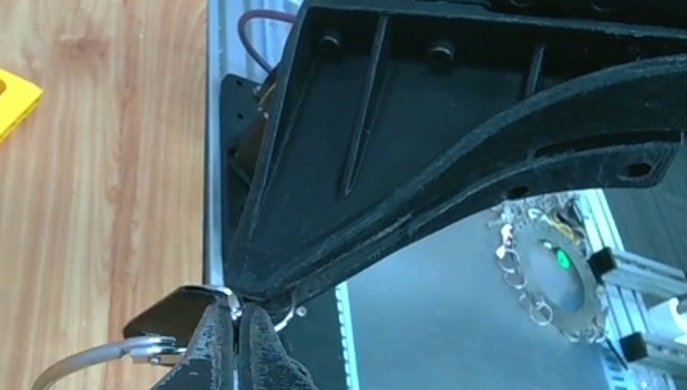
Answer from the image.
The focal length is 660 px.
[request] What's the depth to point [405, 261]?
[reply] roughly 63.5 centimetres
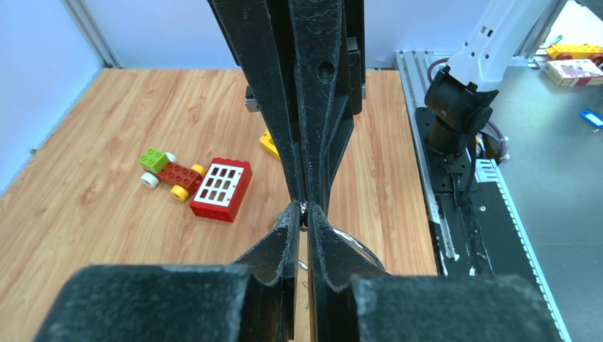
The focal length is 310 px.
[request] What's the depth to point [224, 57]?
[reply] roughly 76.5 centimetres
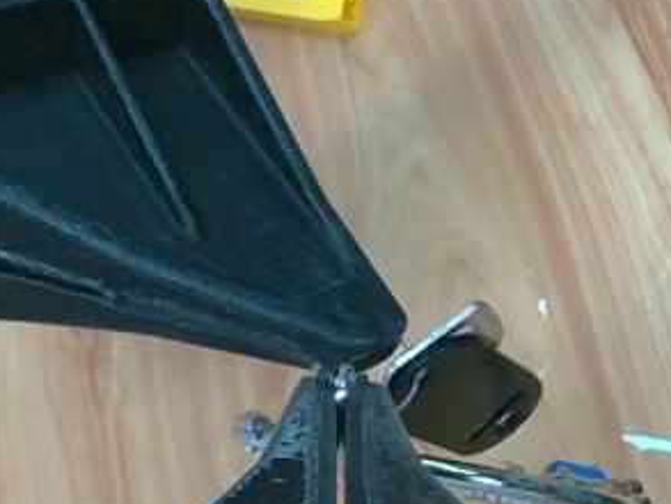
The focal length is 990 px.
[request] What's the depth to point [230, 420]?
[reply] roughly 44.3 centimetres
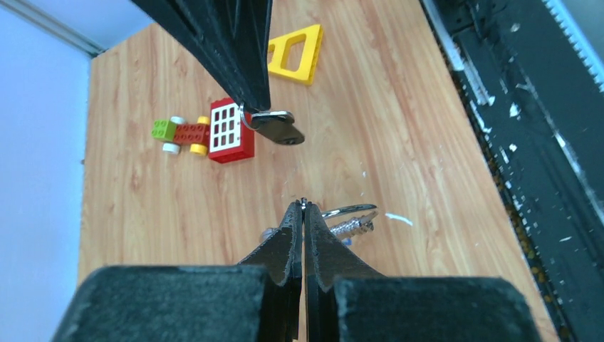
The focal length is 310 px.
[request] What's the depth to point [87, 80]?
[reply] roughly 74.1 centimetres
